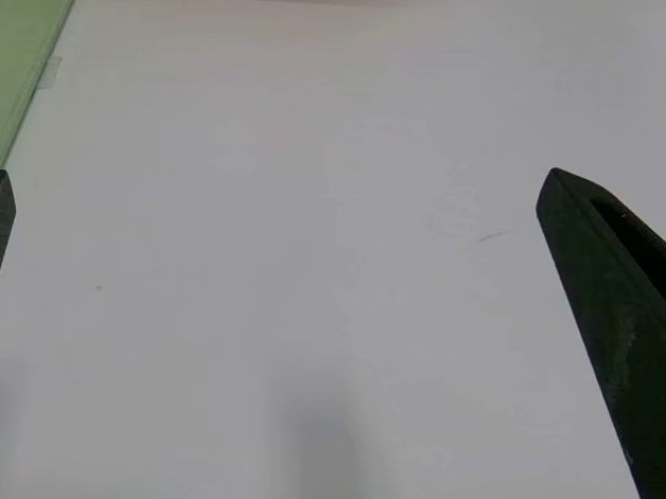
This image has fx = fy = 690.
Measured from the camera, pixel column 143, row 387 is 8.1 in away.
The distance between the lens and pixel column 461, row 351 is 9.5 in.
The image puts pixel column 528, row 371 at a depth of 9.4 in.
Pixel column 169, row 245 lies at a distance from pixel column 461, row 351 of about 4.3 in.
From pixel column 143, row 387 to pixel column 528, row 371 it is 4.9 in.
